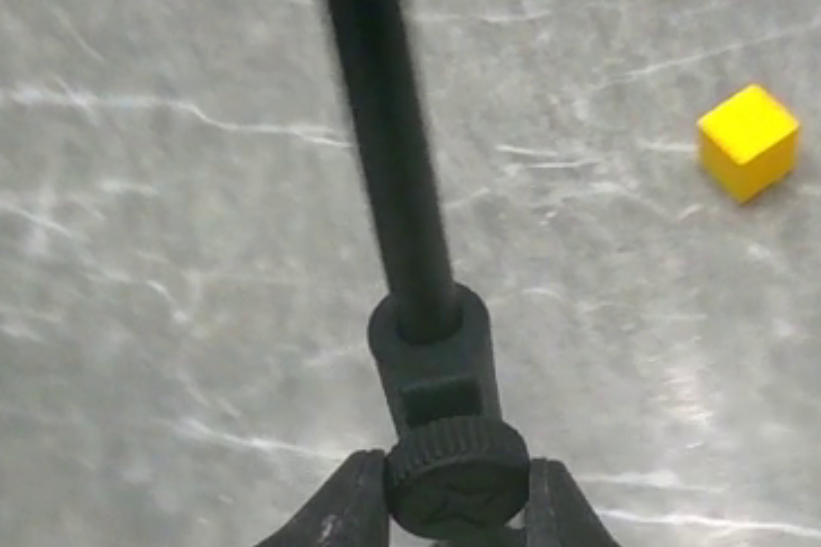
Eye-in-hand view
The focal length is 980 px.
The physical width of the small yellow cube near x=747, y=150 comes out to 0.033 meters.
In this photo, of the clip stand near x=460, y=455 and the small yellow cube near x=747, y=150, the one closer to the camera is the clip stand.
